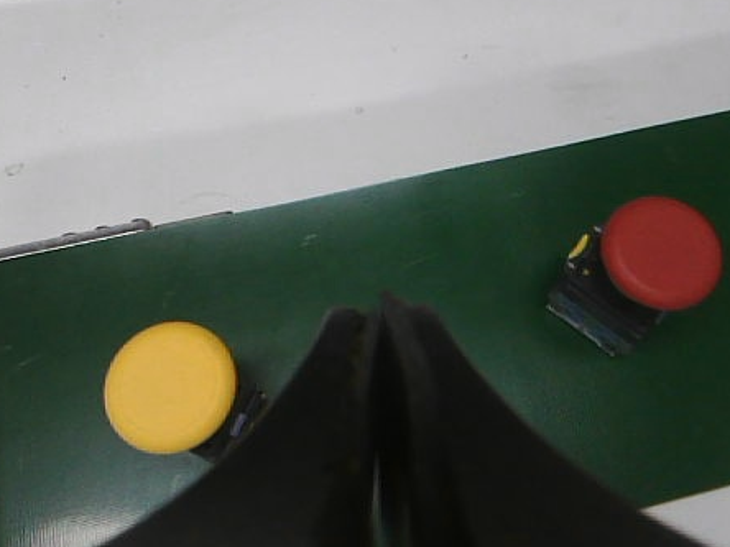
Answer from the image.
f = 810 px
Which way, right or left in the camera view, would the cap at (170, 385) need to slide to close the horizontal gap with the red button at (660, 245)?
Right.
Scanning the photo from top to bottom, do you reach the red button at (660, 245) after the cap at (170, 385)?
No.
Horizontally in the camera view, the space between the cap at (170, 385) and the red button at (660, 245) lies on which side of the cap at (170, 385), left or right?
Right.
